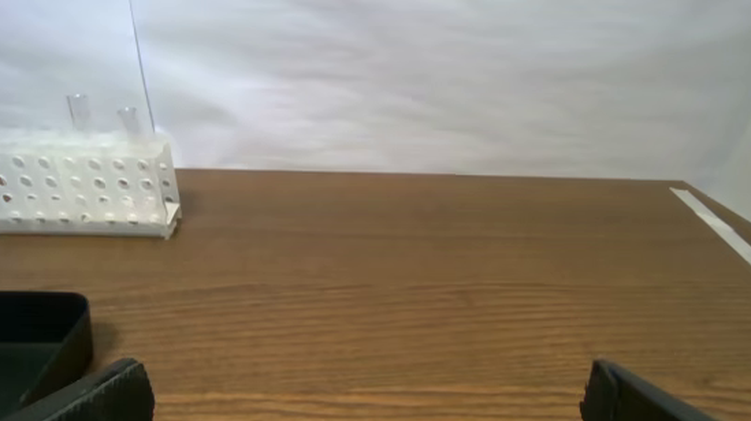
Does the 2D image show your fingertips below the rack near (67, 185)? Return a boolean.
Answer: true
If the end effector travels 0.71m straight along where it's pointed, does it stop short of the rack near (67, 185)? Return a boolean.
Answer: false
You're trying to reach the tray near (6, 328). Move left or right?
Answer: left
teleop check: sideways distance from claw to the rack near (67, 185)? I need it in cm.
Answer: left 30.3
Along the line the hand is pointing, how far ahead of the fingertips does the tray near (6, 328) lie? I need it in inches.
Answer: 5.8
